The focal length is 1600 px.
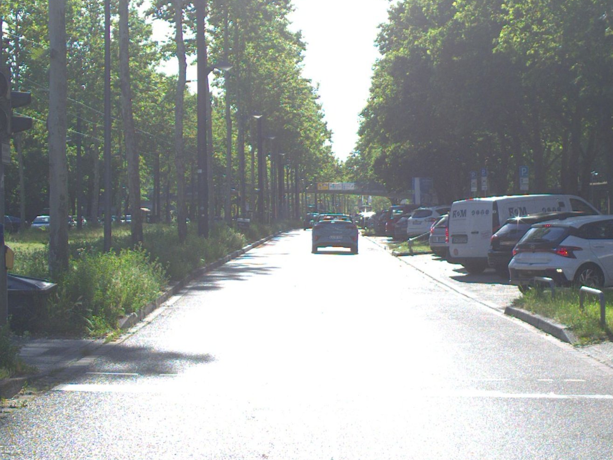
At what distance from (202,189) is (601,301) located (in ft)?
81.9

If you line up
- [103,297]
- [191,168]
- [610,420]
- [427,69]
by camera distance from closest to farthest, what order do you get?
[610,420] → [103,297] → [191,168] → [427,69]

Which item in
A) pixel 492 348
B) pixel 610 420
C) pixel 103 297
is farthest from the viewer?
pixel 103 297

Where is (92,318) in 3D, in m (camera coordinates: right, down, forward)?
(-2.63, 1.08, 19.73)

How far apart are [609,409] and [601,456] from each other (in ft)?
8.78

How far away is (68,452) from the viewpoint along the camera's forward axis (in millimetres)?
10219

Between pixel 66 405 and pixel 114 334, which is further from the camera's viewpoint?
pixel 114 334

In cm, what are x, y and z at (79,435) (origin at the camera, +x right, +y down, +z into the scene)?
(-153, 137, 1078)

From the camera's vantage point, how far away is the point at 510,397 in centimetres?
1358

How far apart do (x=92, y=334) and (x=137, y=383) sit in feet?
16.6

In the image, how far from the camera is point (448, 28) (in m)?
73.6

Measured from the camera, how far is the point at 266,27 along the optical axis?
68.1 m

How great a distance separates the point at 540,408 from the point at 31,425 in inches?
161

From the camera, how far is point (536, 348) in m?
18.3

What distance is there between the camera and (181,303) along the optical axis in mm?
25494

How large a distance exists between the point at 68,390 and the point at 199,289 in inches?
662

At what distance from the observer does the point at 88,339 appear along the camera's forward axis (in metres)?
18.5

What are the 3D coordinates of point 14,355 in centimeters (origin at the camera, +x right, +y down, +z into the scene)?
(-261, 112, 1436)

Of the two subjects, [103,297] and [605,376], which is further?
[103,297]

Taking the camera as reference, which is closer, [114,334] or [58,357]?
[58,357]

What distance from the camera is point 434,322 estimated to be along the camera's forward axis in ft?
73.3

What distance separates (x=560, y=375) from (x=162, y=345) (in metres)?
4.77

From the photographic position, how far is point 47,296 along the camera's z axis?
19311 mm
